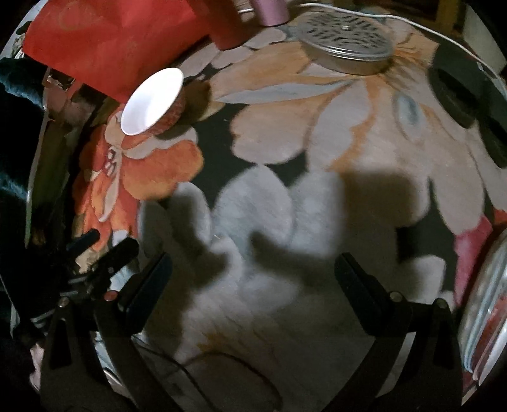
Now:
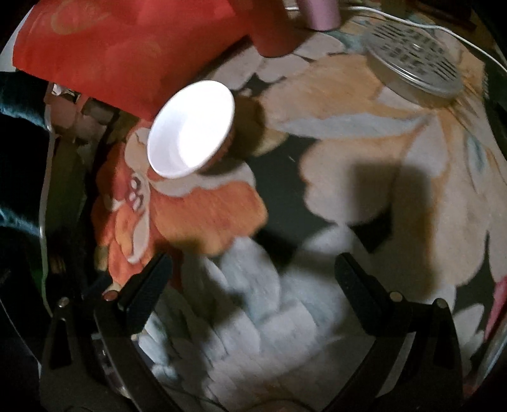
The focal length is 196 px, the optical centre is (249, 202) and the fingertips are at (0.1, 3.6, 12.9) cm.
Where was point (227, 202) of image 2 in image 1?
[176, 156]
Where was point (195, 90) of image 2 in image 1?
[159, 75]
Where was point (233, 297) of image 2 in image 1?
[174, 234]
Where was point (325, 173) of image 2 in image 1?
[250, 127]
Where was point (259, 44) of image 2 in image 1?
[216, 40]
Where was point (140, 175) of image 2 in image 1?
[115, 147]
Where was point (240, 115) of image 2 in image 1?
[193, 94]
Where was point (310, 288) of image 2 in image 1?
[234, 221]
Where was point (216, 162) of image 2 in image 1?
[170, 127]
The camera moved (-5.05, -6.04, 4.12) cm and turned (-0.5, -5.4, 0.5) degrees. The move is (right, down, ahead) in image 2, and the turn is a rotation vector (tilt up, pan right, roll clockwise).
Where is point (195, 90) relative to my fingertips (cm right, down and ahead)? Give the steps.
In image 1: (159, 75)
Lens distortion: too large to triangulate
Depth by eye ≈ 19.2 cm
Right of the camera ≈ -6.2 cm
Down from the camera ≈ -12.9 cm
Offset = (right, down, depth) - fingertips = (-6.2, -12.9, 19.2) - (0.1, 3.6, 12.9) = (-6.3, -16.5, 6.3) cm
Between the fingers? no
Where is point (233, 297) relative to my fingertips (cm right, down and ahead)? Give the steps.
In image 1: (174, 234)
Lens distortion: too large to triangulate
Depth by eye ≈ 18.4 cm
Right of the camera ≈ -1.7 cm
Down from the camera ≈ 9.7 cm
Offset = (right, down, depth) - fingertips = (-1.7, 9.7, 18.4) - (0.1, 3.6, 12.9) = (-1.8, 6.1, 5.5) cm
Between the fingers? no
